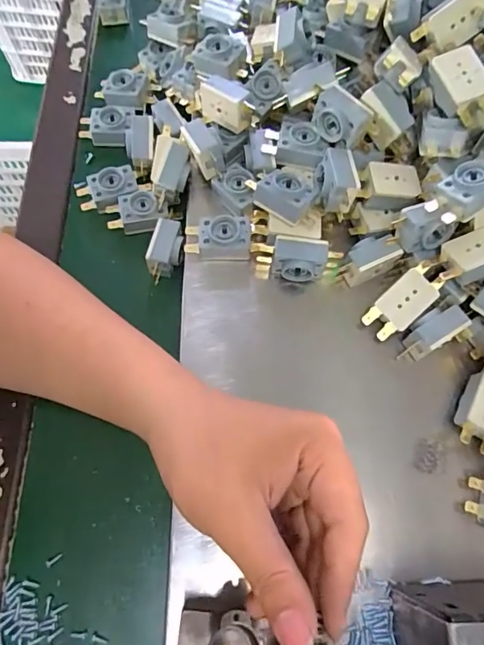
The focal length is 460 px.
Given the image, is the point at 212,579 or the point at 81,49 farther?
the point at 81,49

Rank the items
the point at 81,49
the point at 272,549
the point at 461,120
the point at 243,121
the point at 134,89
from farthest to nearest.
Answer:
the point at 81,49, the point at 134,89, the point at 243,121, the point at 461,120, the point at 272,549

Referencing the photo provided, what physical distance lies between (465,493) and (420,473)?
30 millimetres

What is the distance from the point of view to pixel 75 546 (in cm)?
29.2

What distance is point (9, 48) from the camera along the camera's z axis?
1.39m

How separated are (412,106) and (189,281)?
200mm

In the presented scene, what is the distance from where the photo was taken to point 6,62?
1453mm

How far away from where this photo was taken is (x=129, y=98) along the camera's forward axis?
1.322 feet

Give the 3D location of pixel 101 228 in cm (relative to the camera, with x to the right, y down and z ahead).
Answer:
(-11.4, -7.6, 37.5)

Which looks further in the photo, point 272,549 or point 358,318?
point 358,318

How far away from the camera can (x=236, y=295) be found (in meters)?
0.33

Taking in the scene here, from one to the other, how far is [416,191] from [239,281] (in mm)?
138

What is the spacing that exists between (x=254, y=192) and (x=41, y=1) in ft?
4.25

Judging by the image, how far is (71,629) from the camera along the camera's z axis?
0.903 feet

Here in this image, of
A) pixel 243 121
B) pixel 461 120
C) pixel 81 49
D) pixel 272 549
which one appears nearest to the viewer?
pixel 272 549

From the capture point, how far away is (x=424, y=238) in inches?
12.23

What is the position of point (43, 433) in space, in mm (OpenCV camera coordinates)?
(-138, 77, 321)

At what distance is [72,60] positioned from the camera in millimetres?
442

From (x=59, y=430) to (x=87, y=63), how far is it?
0.34 metres

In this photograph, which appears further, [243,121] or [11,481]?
[243,121]

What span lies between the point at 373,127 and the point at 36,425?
309 millimetres

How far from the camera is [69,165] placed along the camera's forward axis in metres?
0.41

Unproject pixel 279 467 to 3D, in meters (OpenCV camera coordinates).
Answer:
(0.017, 0.065, 0.208)
